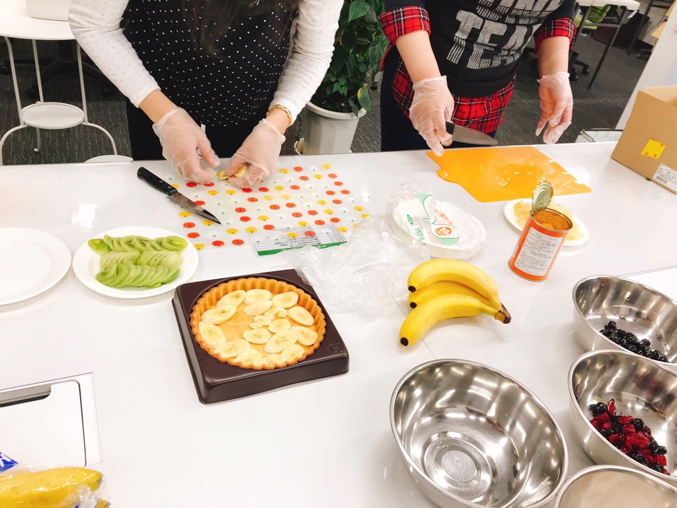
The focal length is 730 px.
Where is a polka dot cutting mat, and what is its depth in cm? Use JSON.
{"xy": [272, 210], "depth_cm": 121.6}
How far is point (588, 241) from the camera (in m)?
1.299
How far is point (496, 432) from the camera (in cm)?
90.1
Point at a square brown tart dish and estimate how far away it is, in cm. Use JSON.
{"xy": [250, 379], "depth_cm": 87.0}
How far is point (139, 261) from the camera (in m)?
1.006
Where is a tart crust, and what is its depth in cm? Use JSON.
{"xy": [246, 321], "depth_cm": 95.2}
